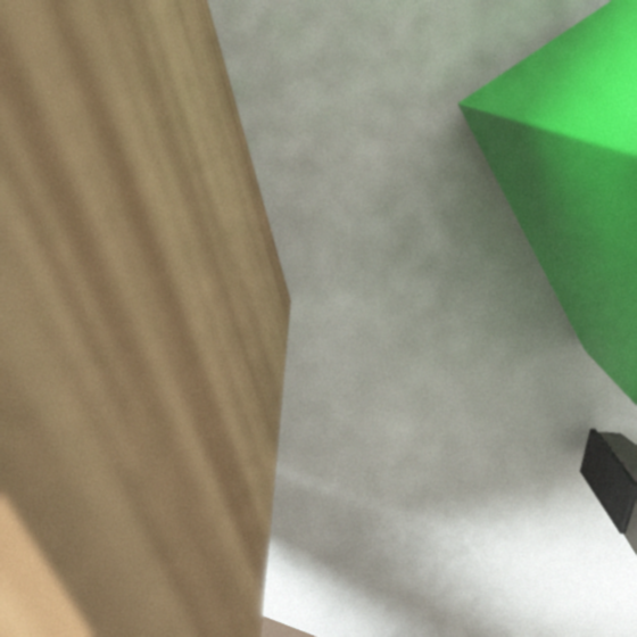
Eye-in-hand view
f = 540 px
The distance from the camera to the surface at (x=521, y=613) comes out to 0.129 m.
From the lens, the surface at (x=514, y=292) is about 0.093 m away.
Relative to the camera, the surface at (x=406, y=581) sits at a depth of 0.124 m.
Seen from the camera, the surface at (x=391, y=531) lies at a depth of 0.117 m.
